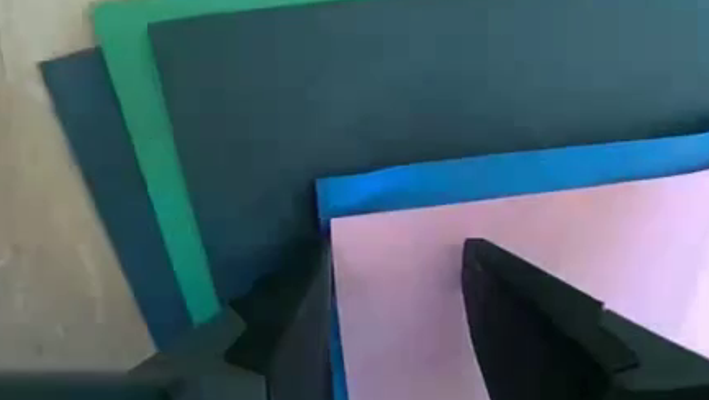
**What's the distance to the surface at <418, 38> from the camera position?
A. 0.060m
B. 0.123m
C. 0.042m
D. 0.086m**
B. 0.123m

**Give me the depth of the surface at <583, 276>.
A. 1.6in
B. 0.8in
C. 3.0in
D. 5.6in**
D. 5.6in

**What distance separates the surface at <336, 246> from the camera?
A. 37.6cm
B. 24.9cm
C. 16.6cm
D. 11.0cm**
D. 11.0cm

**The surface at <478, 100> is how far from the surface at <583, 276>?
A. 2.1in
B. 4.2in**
A. 2.1in

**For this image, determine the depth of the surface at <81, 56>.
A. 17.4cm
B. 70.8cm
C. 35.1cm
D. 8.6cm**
D. 8.6cm

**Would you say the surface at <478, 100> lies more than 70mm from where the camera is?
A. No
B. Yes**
B. Yes

